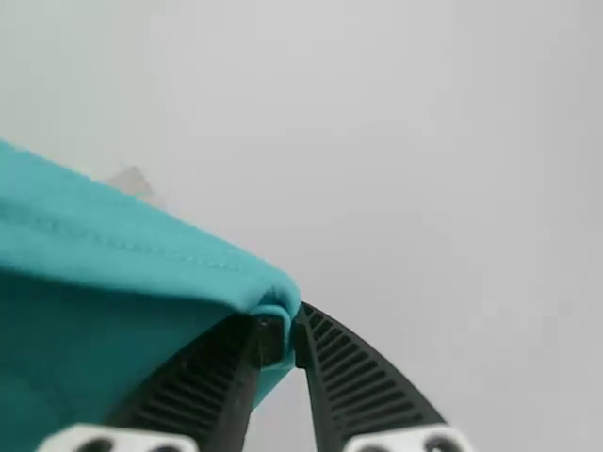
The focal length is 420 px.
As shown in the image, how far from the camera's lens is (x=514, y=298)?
0.47 m

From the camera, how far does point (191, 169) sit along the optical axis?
0.44m

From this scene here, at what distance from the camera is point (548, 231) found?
0.47m

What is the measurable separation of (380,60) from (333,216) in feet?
0.58

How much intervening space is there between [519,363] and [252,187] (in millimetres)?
347

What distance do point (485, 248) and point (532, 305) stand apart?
0.271 ft

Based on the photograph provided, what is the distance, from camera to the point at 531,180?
47.1cm

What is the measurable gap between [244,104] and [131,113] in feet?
0.38

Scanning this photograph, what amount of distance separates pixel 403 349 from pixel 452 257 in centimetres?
11.2

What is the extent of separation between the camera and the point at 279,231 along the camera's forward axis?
444 millimetres

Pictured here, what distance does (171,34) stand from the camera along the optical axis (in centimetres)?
44.4

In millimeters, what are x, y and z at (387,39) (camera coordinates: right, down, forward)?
(83, -203, 461)

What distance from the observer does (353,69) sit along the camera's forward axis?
458 millimetres

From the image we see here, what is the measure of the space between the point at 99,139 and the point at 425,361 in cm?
41.0

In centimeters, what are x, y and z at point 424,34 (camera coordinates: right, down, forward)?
(12.3, -20.9, 46.4)

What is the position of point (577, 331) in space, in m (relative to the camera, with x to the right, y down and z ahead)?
(0.295, 0.117, 0.472)

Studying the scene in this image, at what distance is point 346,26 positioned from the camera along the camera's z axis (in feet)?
1.50

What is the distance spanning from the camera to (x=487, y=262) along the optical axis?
0.46 meters
